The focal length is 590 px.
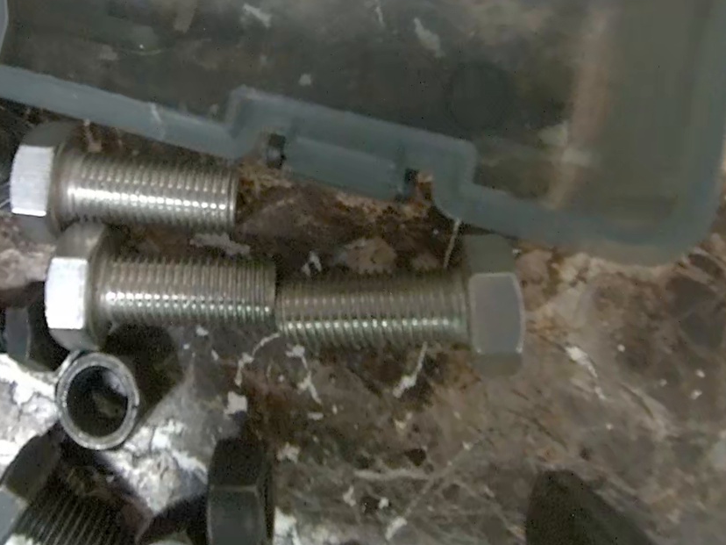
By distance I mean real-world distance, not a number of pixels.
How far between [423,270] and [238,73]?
0.062m

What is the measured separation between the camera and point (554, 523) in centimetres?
10.1

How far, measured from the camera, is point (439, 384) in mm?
146

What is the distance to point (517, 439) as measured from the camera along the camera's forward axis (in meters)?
0.147

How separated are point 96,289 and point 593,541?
0.096 meters

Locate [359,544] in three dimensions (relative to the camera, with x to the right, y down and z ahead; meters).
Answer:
(-0.003, 0.057, 0.148)

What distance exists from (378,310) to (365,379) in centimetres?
2.4

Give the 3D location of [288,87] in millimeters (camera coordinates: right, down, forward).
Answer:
(-19, -42, 139)

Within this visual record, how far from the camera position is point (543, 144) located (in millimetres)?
141

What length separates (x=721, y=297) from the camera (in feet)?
0.477

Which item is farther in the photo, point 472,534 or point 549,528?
point 472,534

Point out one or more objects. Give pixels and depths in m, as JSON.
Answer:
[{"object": "box", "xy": [328, 41], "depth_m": 0.139}]

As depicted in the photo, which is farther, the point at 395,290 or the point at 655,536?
the point at 655,536

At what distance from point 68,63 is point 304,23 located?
0.061 m

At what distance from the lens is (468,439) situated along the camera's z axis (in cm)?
14.7

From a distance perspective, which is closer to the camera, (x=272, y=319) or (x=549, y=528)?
(x=549, y=528)

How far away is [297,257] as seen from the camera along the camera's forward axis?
0.143m

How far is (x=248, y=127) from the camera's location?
0.092 m
